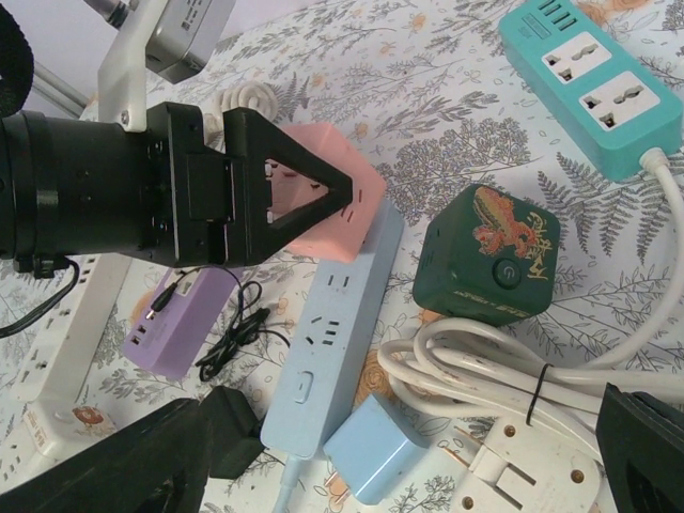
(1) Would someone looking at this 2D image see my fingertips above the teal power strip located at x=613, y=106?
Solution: no
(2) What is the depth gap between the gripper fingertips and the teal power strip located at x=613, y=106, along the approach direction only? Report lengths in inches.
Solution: approximately 8.3 inches
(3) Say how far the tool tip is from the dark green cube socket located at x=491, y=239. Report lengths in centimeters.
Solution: approximately 13.9 centimeters
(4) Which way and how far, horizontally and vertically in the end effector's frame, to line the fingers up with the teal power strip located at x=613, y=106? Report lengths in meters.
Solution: 0.115 meters to the right and 0.039 meters up
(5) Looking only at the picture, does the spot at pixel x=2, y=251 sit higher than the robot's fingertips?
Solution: yes
